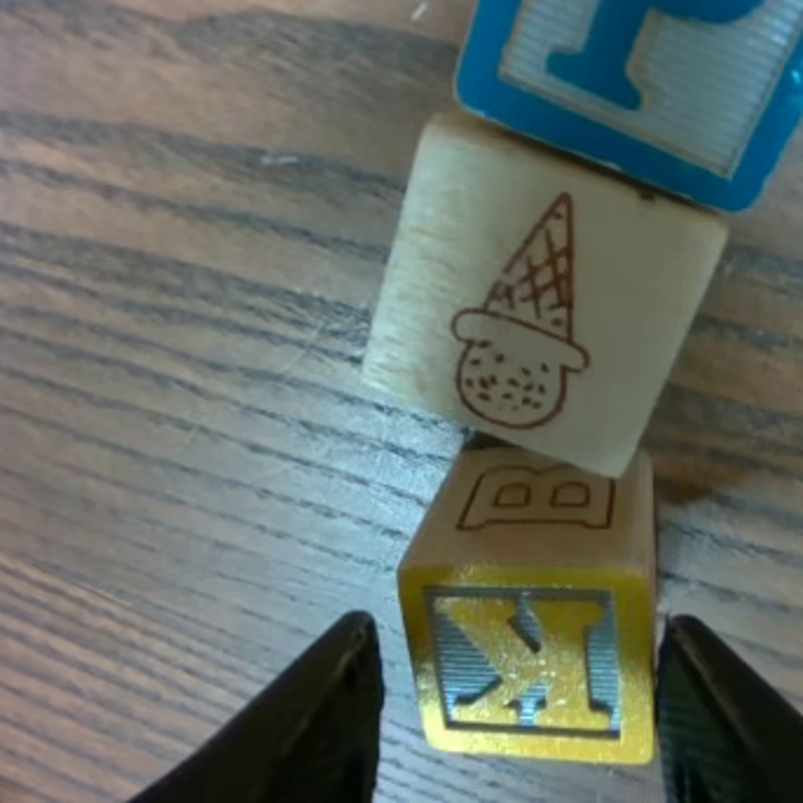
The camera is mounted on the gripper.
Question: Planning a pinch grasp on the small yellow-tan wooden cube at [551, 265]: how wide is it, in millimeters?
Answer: 30 mm.

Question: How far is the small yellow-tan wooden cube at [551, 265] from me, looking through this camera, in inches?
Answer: 2.9 in.

